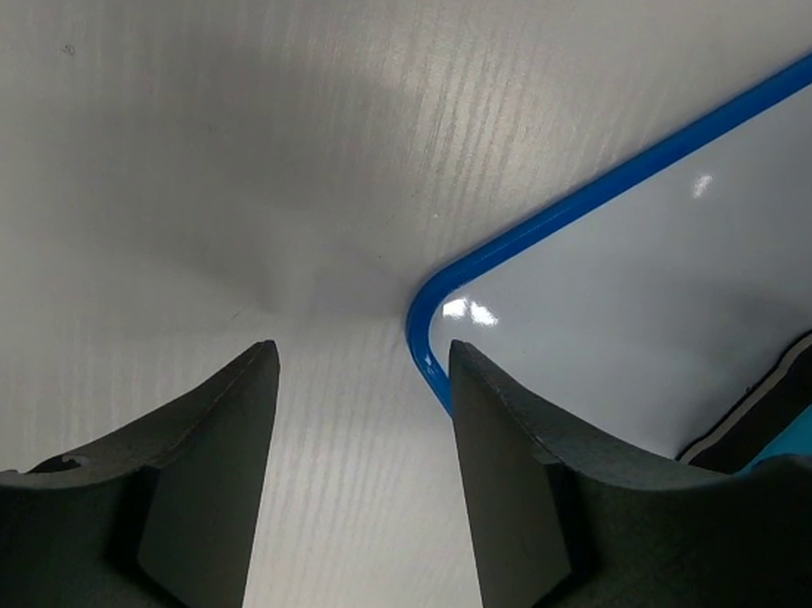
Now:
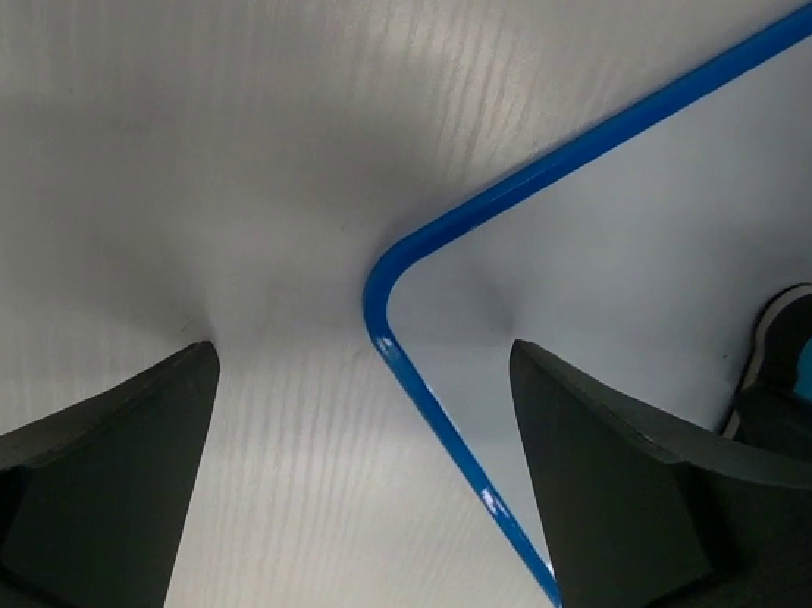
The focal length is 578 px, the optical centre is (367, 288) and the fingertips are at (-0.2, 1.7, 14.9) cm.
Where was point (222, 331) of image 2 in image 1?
[275, 329]
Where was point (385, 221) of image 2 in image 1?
[427, 249]
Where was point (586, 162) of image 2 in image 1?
[597, 206]
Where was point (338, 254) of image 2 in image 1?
[385, 278]
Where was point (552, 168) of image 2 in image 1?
[567, 211]
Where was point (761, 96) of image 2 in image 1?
[762, 146]
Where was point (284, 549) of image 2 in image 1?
[317, 537]
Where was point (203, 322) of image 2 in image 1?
[251, 316]
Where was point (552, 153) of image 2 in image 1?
[567, 198]
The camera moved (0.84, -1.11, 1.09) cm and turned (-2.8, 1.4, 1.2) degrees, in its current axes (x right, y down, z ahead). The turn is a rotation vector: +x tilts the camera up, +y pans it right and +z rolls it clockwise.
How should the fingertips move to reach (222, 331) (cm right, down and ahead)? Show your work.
Match in image 1: (275, 329)
Lens distortion: small
Corrected for the turn = (275, 329) rotated by (2.8, -1.4, -1.2) degrees = (261, 303)
Parallax in x = 261 - 222 = 39 px
Pixels from centre = 261 - 367 = -106 px
Depth = (focal length * move right - pixels from centre * move ahead) / parallax = (578 * 0.84 - (-106) * 1.09) / 39 = (485.52 - (-115.54)) / 39 = 601.06 / 39 = 15.4 cm
Right of the camera = (x - centre x) * depth / focal length = (222 - 367) * 15.4 / 578 = -3.9 cm
Down from the camera = (y - centre y) * depth / focal length = (331 - 288) * 15.4 / 578 = 1.1 cm
From the fingertips = (right, down, depth) - fingertips = (-3.9, 1.1, 15.4) - (-0.2, 1.7, 14.9) = (-3.7, -0.6, 0.5) cm
Would closing now pinch that exact spot? maybe
